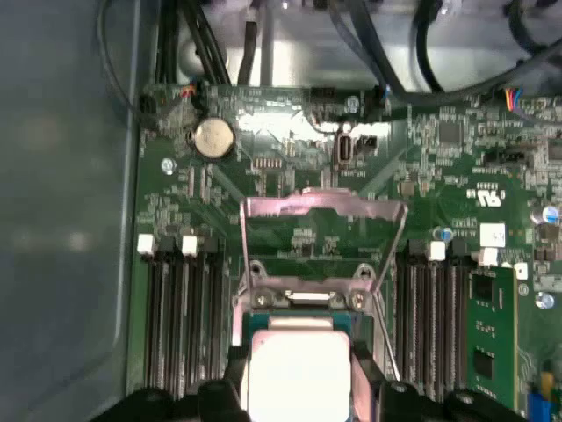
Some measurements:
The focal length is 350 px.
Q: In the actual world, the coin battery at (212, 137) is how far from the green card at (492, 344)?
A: ~0.172 m
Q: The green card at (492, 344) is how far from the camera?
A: ~0.153 m
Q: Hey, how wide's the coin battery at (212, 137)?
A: ~0.023 m
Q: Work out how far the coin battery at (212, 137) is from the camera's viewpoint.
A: ~0.197 m
